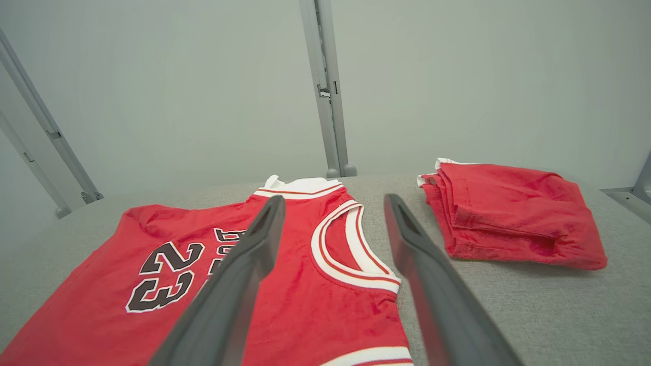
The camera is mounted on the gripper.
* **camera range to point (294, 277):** 26.5 centimeters
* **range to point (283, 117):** 73.6 centimeters
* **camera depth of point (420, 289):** 7.2 centimeters
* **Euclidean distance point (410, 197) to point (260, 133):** 53.3 centimeters
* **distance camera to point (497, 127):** 68.6 centimeters
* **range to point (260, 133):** 76.5 centimeters
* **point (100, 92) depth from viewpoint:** 75.5 centimeters
